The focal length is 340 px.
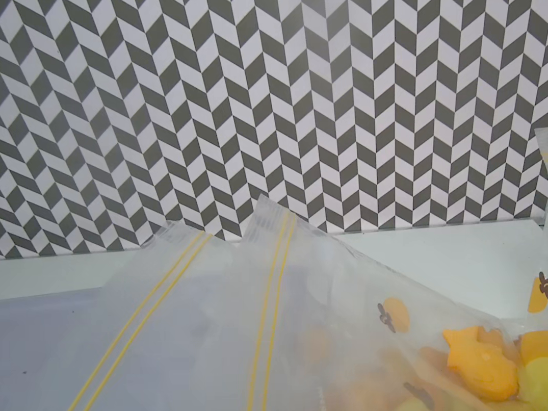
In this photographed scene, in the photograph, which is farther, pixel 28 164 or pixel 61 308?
pixel 28 164

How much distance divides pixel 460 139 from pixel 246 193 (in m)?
0.289

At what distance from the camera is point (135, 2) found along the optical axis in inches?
16.73

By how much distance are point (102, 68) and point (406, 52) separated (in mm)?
350

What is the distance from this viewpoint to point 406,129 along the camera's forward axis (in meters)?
0.424

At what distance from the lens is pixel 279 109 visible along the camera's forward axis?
0.442 meters

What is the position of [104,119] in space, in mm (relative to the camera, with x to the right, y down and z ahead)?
(-202, -95, 479)

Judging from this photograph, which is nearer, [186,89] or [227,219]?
[186,89]

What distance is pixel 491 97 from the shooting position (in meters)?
0.396

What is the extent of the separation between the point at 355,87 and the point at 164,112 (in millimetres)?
236

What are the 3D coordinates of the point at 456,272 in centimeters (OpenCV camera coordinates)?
(20.7, 7.0, 35.5)

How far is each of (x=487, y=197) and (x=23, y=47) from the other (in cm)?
58.0

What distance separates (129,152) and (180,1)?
0.180 metres

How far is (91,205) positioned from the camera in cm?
52.5

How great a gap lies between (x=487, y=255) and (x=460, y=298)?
9.2 cm

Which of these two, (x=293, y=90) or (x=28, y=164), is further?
(x=28, y=164)

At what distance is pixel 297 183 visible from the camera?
1.543 feet

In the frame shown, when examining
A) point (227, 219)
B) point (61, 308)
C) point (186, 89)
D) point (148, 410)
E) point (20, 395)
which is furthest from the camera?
point (227, 219)

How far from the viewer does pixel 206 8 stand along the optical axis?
0.418 metres

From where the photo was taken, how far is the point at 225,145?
46.9 cm

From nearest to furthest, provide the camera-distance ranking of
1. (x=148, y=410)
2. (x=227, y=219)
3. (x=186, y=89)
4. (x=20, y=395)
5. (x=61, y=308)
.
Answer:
(x=148, y=410), (x=20, y=395), (x=61, y=308), (x=186, y=89), (x=227, y=219)

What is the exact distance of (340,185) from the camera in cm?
46.1

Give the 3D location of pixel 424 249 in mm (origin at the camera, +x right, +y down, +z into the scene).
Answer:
(190, 51, 402)
